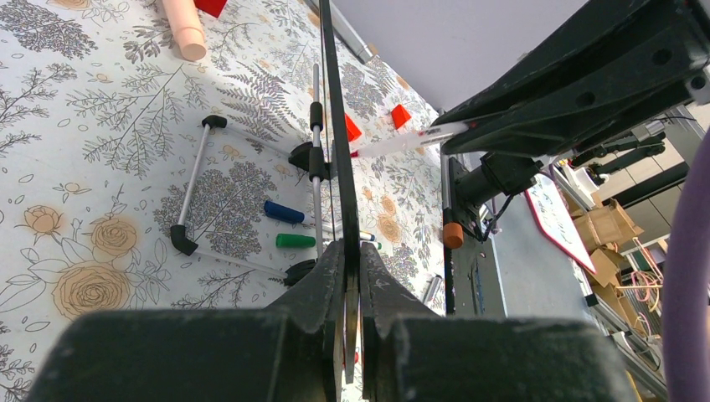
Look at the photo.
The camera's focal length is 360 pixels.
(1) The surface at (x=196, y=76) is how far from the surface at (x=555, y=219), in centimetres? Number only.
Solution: 101.7
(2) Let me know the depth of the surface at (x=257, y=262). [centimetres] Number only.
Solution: 31.2
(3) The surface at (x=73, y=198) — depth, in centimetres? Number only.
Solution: 24.0
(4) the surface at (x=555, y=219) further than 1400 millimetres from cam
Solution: No
